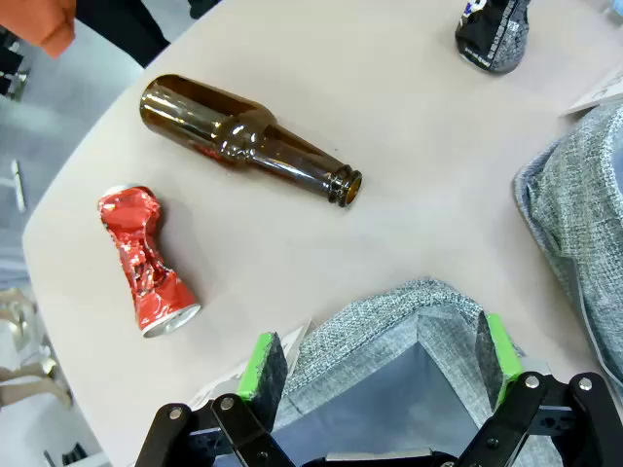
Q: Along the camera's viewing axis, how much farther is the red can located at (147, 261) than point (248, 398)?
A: approx. 148 mm
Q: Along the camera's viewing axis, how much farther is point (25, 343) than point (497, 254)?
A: approx. 1284 mm
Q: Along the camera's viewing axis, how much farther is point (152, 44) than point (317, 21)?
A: approx. 675 mm
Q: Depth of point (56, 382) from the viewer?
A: approx. 1417 mm
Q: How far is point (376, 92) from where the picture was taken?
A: approx. 251 mm
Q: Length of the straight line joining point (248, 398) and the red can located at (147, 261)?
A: approx. 183 mm
